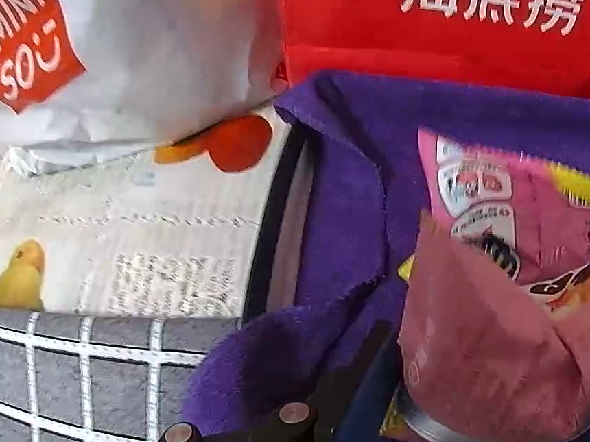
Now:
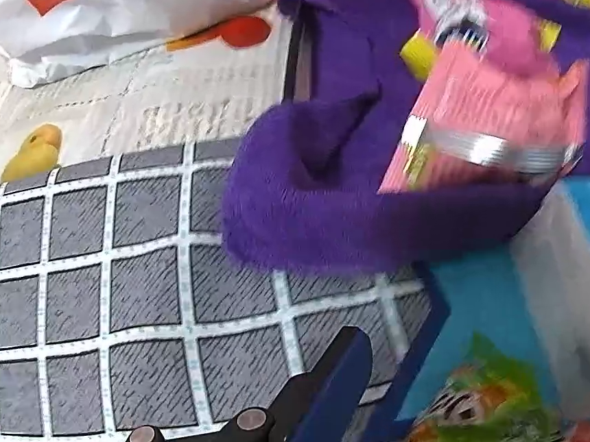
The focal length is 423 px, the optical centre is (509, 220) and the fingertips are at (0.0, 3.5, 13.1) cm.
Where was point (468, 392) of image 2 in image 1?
out of view
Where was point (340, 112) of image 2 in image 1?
[324, 320]
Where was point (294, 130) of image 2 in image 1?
[256, 359]
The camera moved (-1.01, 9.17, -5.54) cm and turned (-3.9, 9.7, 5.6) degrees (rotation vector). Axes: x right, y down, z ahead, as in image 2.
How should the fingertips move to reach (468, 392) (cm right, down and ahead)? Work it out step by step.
In image 1: out of view, so can't triangulate
Estimated depth ≈ 11.6 cm
Right of the camera ≈ -1.2 cm
Down from the camera ≈ 5.0 cm
From the fingertips = (right, down, depth) - fingertips = (-1.2, 5.0, 11.6) - (0.0, 3.5, 13.1) = (-1.2, 1.5, -1.5) cm
Would the fingertips close on that exact spot? maybe
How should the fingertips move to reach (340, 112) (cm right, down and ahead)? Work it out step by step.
In image 1: (324, 320)
Lens distortion: too large to triangulate
Estimated depth ≈ 19.4 cm
Right of the camera ≈ -8.4 cm
Down from the camera ≈ -5.4 cm
From the fingertips = (right, down, depth) - fingertips = (-8.4, -5.4, 19.4) - (0.0, 3.5, 13.1) = (-8.4, -8.9, 6.3) cm
Would the fingertips close on that exact spot? no
